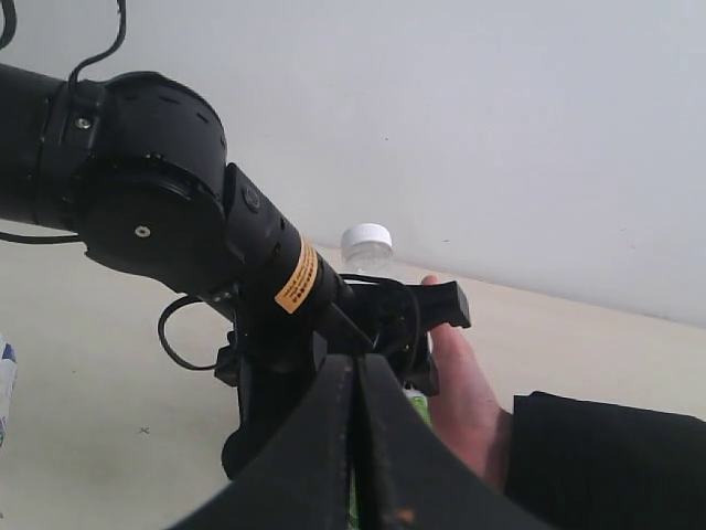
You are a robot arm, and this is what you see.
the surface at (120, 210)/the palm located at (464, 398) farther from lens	the palm located at (464, 398)
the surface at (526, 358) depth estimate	57 cm
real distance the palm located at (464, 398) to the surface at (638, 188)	40 cm
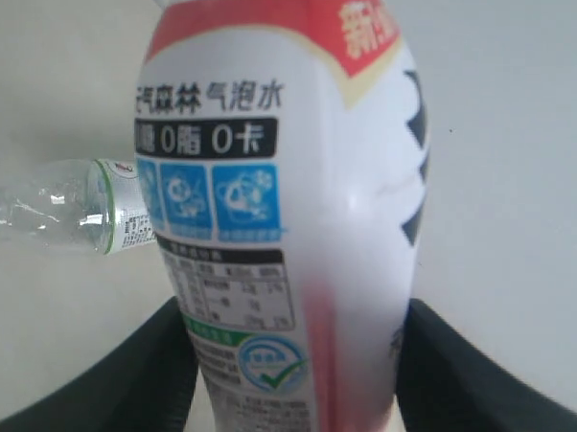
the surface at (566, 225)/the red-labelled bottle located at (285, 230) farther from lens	the surface at (566, 225)
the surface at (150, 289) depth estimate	39 cm
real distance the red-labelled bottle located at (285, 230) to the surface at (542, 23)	33 cm
